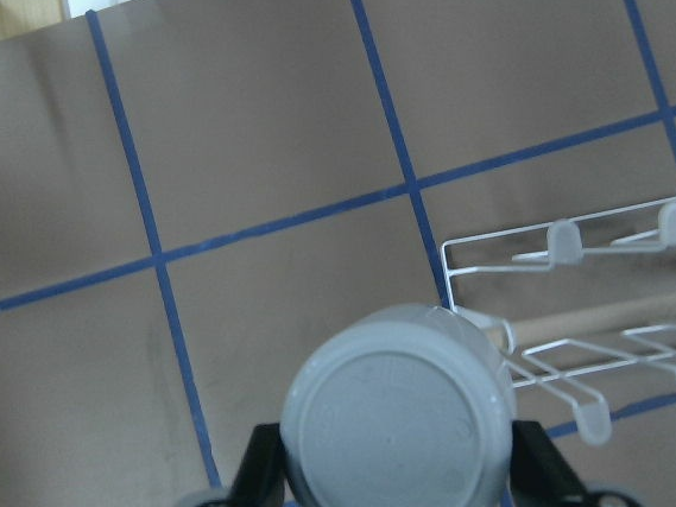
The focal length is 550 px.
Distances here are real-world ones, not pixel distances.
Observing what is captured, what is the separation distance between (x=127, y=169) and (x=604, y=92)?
1.430 feet

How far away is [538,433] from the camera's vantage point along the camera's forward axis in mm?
142

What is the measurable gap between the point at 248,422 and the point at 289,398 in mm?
365

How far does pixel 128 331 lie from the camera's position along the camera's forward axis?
50.1cm

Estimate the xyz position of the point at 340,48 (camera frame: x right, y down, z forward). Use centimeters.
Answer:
(0.2, -18.8, 50.3)

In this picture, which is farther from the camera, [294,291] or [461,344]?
[294,291]

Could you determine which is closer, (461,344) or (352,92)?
(461,344)

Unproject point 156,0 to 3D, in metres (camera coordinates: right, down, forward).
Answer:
(-0.169, -0.235, 0.516)

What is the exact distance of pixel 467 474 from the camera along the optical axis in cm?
13.6

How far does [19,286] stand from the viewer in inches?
20.03

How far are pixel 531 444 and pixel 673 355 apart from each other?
41.3 centimetres

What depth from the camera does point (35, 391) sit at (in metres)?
0.503

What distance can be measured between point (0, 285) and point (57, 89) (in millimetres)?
187

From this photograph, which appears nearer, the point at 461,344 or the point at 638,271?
the point at 461,344

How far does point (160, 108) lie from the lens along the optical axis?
1.672 ft

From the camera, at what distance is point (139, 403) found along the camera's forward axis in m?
0.497

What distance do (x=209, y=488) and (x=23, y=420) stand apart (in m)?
0.179

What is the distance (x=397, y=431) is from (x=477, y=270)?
36.0 cm

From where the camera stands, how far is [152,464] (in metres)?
0.494

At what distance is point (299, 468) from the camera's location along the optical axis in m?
0.144

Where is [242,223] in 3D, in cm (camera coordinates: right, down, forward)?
(-8.5, -2.7, 50.0)
